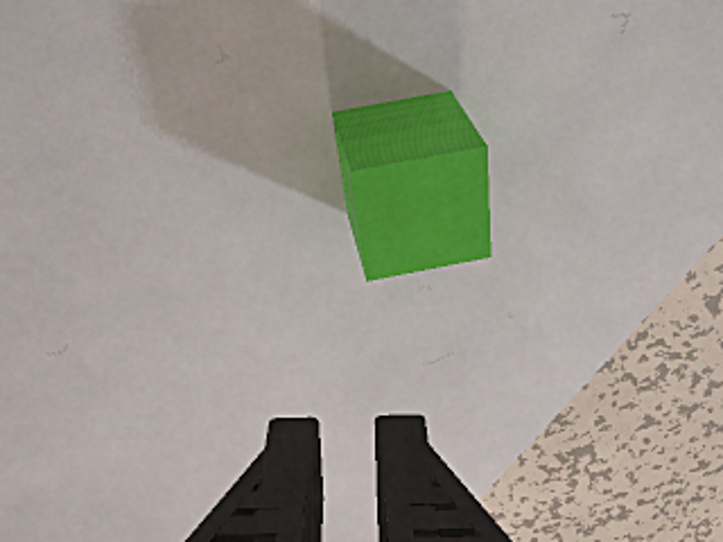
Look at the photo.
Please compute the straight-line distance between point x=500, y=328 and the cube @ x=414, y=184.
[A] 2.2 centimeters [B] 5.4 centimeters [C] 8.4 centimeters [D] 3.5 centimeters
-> C
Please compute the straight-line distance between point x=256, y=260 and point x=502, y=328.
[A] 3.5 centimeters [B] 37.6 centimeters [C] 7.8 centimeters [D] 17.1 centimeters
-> C
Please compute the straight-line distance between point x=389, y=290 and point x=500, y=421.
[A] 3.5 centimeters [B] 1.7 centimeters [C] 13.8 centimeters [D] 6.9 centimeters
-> D
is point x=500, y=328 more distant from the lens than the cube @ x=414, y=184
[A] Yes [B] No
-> A
